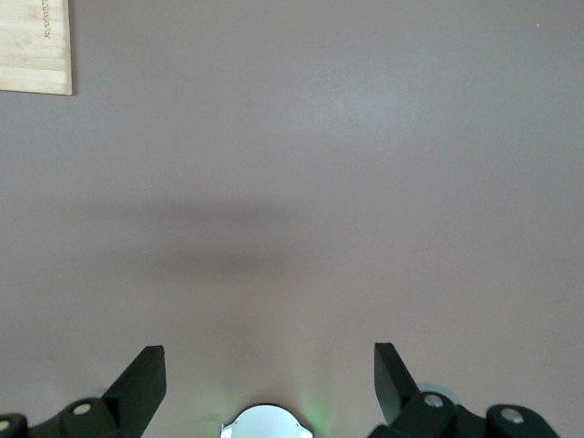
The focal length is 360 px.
Query: Quick one: the point at [17, 384] or the point at [540, 70], which is farther out from the camera?
Result: The point at [17, 384]
Query: The point at [426, 33] — depth? Roughly is fine.
Result: 58 centimetres
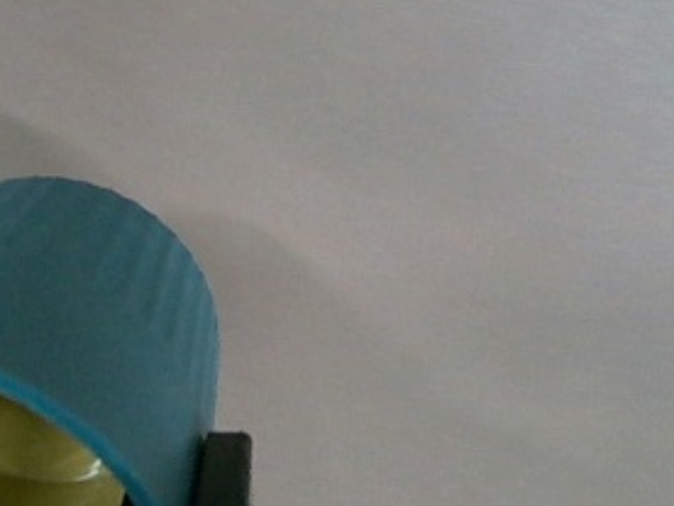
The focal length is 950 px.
Query: Quick one: the point at [264, 421] or the point at [191, 353], which is farther out from the camera?
Result: The point at [264, 421]
Query: The point at [115, 59] — depth? Roughly is fine.
Result: 26 centimetres
